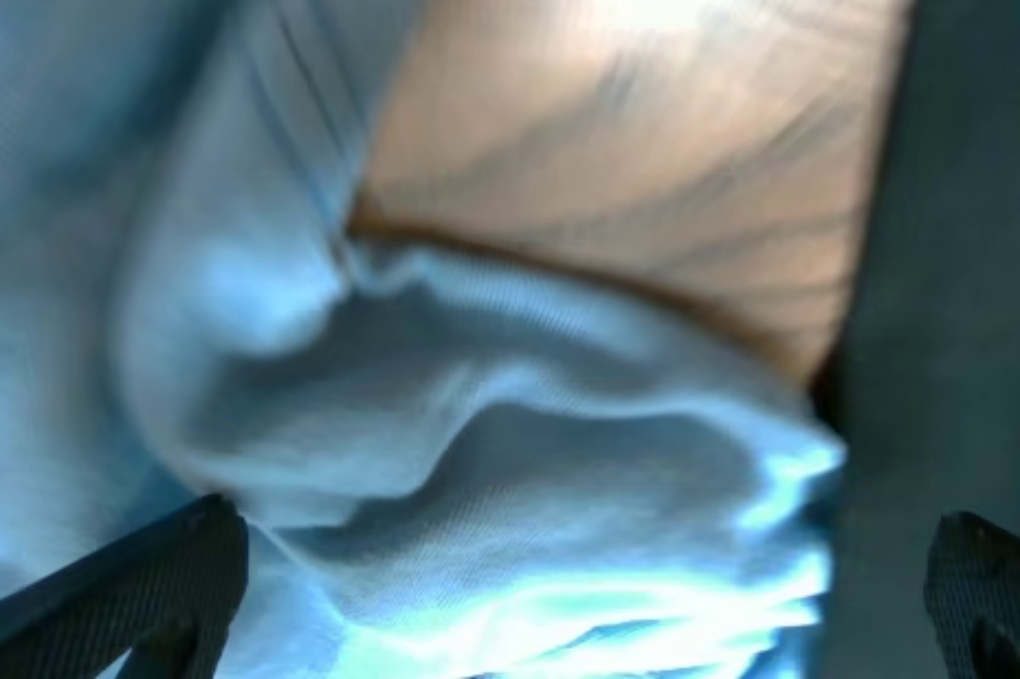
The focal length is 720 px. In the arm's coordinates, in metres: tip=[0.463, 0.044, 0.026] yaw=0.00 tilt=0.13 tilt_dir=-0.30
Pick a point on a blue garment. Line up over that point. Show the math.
Blue garment: pixel (517, 469)
Spot straight below the gripper: (567, 415)
Gap right in the image ≈ -0.009 m
Gap up in the image ≈ -0.008 m
Image right, in the arm's axes = (cos(yaw), sin(yaw)) = (cos(0.00), sin(0.00)) = (1.000, 0.000)
Image up, in the arm's axes = (-sin(yaw), cos(yaw)) = (0.000, 1.000)
Move = gap right × image right + gap up × image up = -0.009 × (1.000, 0.000) + (-0.008) × (0.000, 1.000) = (-0.009, -0.008) m
Goal = tip + move = (0.463, 0.044) + (-0.009, -0.008) = (0.454, 0.036) m
Distance to move = √((-0.009)² + (-0.008)²) = 0.012 m
Lined up already (within 0.02 m)? 0.012 < 0.02, so yes
